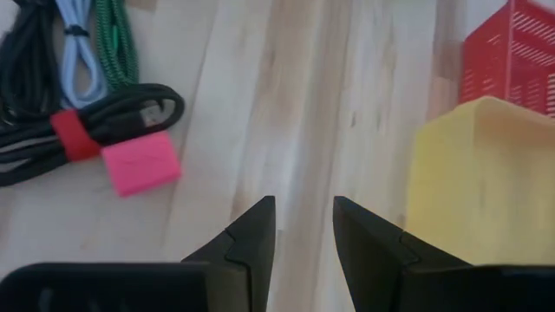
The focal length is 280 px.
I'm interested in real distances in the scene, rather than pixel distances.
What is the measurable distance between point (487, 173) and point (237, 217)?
270mm

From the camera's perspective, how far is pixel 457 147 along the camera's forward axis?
22.1cm

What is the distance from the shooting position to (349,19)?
0.875 feet

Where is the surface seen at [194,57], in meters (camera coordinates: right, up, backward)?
(-0.066, 0.079, -0.221)

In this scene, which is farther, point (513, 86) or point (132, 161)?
point (513, 86)

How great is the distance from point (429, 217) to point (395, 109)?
10.4cm

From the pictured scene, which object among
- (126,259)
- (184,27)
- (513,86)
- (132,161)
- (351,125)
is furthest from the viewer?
(513,86)

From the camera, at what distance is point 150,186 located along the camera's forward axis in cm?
17.7

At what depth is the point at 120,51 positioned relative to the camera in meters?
0.198

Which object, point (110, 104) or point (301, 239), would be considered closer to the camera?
point (110, 104)

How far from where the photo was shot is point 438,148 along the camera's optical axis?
0.241 meters

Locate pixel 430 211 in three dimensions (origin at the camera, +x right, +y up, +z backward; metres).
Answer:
(0.128, -0.045, -0.235)

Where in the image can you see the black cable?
(122,117)

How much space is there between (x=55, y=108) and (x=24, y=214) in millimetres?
71

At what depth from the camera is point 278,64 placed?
24.1cm

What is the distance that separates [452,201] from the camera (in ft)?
0.706

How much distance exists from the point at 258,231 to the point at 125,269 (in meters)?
0.042

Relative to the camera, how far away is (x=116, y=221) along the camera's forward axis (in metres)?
0.194
